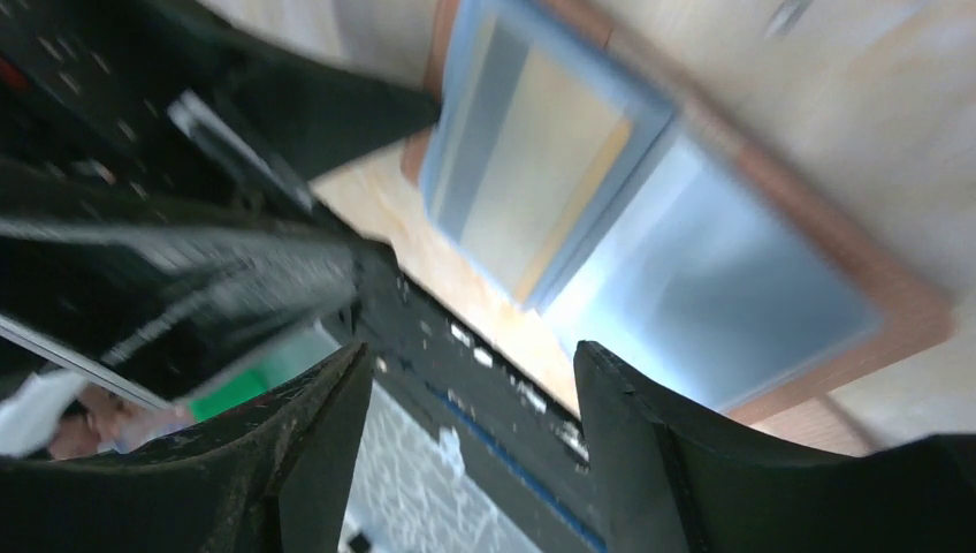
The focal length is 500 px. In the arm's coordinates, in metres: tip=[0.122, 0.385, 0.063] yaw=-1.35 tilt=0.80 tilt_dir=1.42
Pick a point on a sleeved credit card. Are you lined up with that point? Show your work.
Sleeved credit card: pixel (541, 196)
Spot straight below the gripper: (564, 286)
Error right in the image ≈ -0.009 m
Error up in the image ≈ 0.034 m
Image right, in the arm's axes = (cos(yaw), sin(yaw)) = (cos(-1.35), sin(-1.35)) = (0.219, -0.976)
Image up, in the arm's axes = (-sin(yaw), cos(yaw)) = (0.976, 0.219)
Move = error right * image right + error up * image up = -0.009 * (0.219, -0.976) + 0.034 * (0.976, 0.219) = (0.031, 0.016) m
Goal = tip + move = (0.122, 0.385) + (0.031, 0.016) = (0.153, 0.401) m
Distance to move = sqrt(0.031^2 + 0.016^2) = 0.035 m
Lined up (within 0.02 m)? 0.035 >= 0.02, so no
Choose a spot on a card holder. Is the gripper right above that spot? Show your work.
Card holder: pixel (898, 323)
Spot straight below the gripper: (564, 286)
Error right in the image ≈ 0.087 m
Error up in the image ≈ 0.031 m (measured parallel to the ground, though from here the point appears below the landing spot)
Image right, in the arm's axes = (cos(yaw), sin(yaw)) = (cos(-1.35), sin(-1.35)) = (0.219, -0.976)
Image up, in the arm's axes = (-sin(yaw), cos(yaw)) = (0.976, 0.219)
Move = error right * image right + error up * image up = 0.087 * (0.219, -0.976) + 0.031 * (0.976, 0.219) = (0.049, -0.078) m
Goal = tip + move = (0.122, 0.385) + (0.049, -0.078) = (0.171, 0.307) m
Distance to move = sqrt(0.049^2 + (-0.078)^2) = 0.092 m
Lined up (within 0.02 m)? 0.092 >= 0.02, so no
